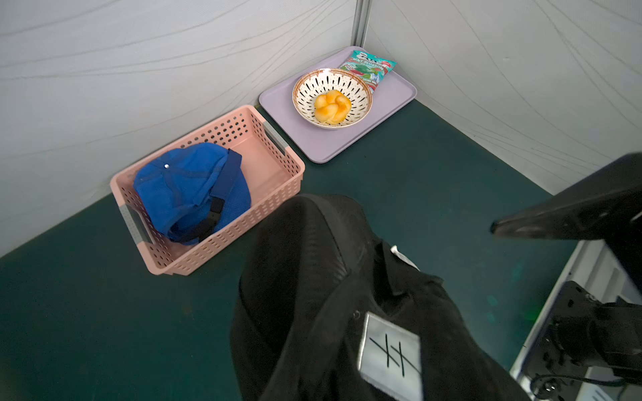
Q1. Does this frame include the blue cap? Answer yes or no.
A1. yes

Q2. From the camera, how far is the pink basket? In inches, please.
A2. 18.7 inches

